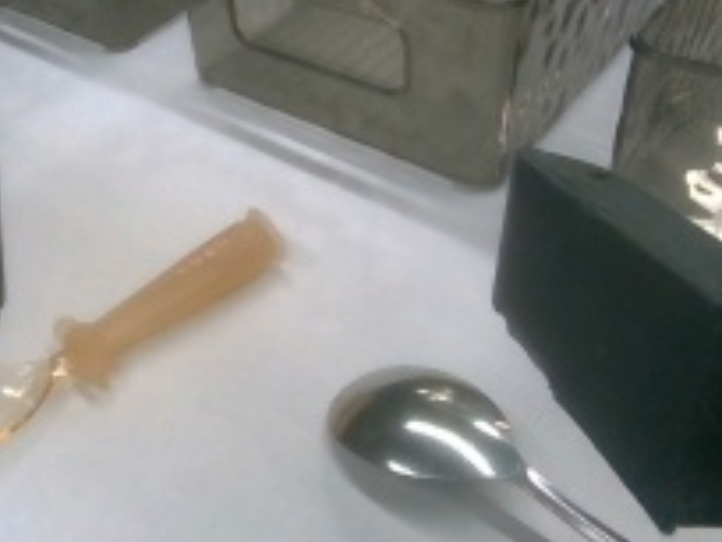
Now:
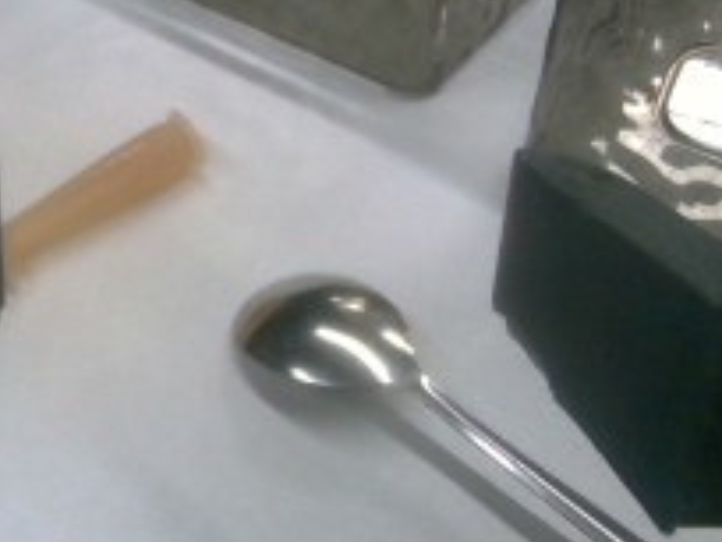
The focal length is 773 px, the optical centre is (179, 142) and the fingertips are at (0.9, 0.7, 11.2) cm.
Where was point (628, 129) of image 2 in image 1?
[702, 217]
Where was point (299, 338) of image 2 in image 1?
[391, 430]
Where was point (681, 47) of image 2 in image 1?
out of view
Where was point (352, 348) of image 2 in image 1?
[447, 440]
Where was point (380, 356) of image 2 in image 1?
[477, 447]
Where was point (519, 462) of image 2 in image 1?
out of view
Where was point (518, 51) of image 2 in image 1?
[580, 143]
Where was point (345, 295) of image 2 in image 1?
[433, 387]
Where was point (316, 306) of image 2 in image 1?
[406, 398]
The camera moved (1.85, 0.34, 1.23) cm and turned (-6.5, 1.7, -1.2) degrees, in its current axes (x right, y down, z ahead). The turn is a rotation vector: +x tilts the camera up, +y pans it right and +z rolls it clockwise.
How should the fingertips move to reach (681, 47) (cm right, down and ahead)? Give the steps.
Same point in image 1: out of view, so can't triangulate
Depth by eye ≈ 18.5 cm
Right of the camera = (x - centre x) × depth / focal length = (681 - 179) × 18.5 / 773 = 12.0 cm
Down from the camera = (y - centre y) × depth / focal length = (47 - 142) × 18.5 / 773 = -2.3 cm
From the fingertips = (right, down, depth) - fingertips = (12.0, -2.3, 18.5) - (0.9, 0.7, 11.2) = (11.1, -3.0, 7.3) cm
Would closing now pinch that exact spot? no
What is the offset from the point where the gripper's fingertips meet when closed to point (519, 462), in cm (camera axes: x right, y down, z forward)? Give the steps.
Same point in image 1: out of view, so can't triangulate
Depth by eye ≈ 17.4 cm
Right of the camera = (x - centre x) × depth / focal length = (519 - 179) × 17.4 / 773 = 7.7 cm
Down from the camera = (y - centre y) × depth / focal length = (462 - 142) × 17.4 / 773 = 7.2 cm
From the fingertips = (right, down, depth) - fingertips = (7.7, 7.2, 17.4) - (0.9, 0.7, 11.2) = (6.8, 6.5, 6.2) cm
Would closing now pinch that exact spot? no
